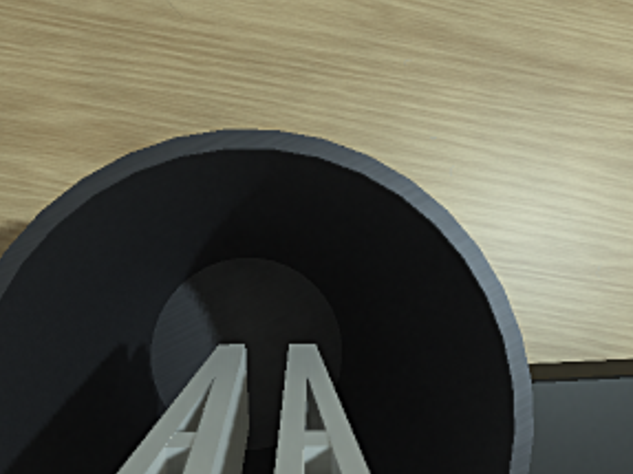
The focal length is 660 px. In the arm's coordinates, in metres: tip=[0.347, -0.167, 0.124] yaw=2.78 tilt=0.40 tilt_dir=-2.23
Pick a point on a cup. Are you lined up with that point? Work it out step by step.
Cup: at (265, 283)
Spot straight below the gripper: (259, 347)
Offset right in the picture ≈ 0.003 m
Offset up in the picture ≈ 0.018 m
Picture right, in the arm's axes = (cos(yaw), sin(yaw)) = (cos(2.78), sin(2.78)) = (-0.935, 0.354)
Picture up, in the arm's axes = (-sin(yaw), cos(yaw)) = (-0.354, -0.935)
Move = offset right * picture right + offset up * picture up = 0.003 * (-0.935, 0.354) + 0.018 * (-0.354, -0.935) = (-0.009, -0.016) m
Goal = tip + move = (0.347, -0.167) + (-0.009, -0.016) = (0.338, -0.183) m
Length of the move = sqrt((-0.009)^2 + (-0.016)^2) = 0.018 m
Lined up (within 0.02 m)? 0.018 < 0.02, so yes
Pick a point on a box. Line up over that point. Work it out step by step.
Box: at (620, 444)
Spot straight below the gripper: (259, 347)
Offset right in the picture ≈ 0.092 m
Offset up in the picture ≈ -0.024 m
Picture right, in the arm's axes = (cos(yaw), sin(yaw)) = (cos(2.78), sin(2.78)) = (-0.935, 0.354)
Picture up, in the arm's axes = (-sin(yaw), cos(yaw)) = (-0.354, -0.935)
Move = offset right * picture right + offset up * picture up = 0.092 * (-0.935, 0.354) + (-0.024) * (-0.354, -0.935) = (-0.078, 0.055) m
Goal = tip + move = (0.347, -0.167) + (-0.078, 0.055) = (0.269, -0.112) m
Length of the move = sqrt((-0.078)^2 + 0.055^2) = 0.095 m
Lined up before moving (within 0.02 m)? 0.095 >= 0.02, so no
